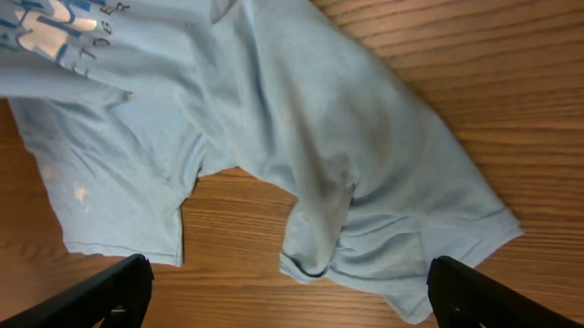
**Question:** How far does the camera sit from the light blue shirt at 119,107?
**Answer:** approx. 315mm

